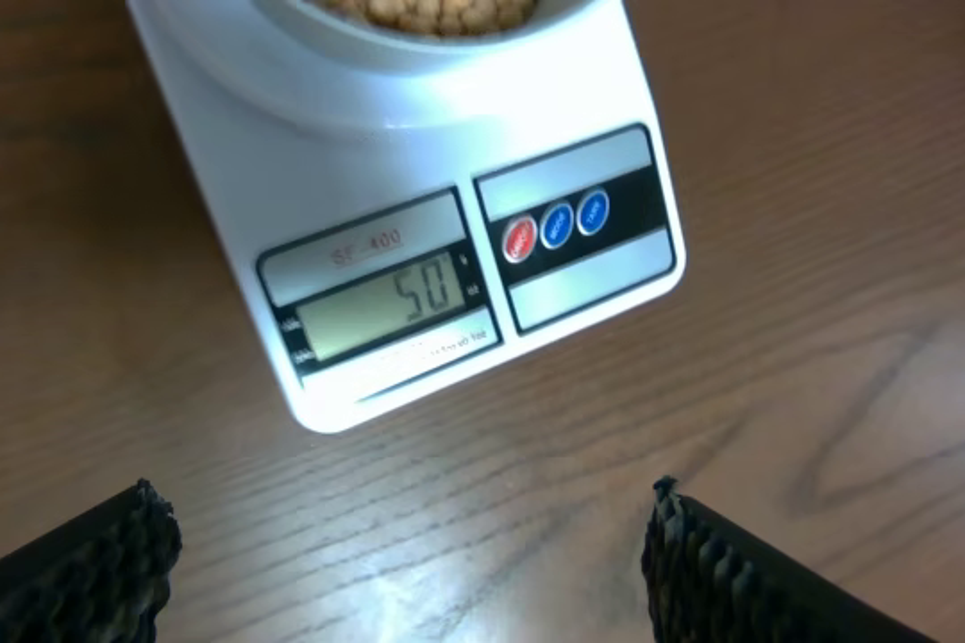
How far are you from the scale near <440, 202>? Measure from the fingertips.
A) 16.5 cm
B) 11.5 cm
B
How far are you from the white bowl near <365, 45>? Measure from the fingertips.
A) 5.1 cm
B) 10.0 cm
B
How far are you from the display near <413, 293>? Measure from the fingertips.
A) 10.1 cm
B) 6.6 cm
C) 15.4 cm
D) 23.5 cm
A
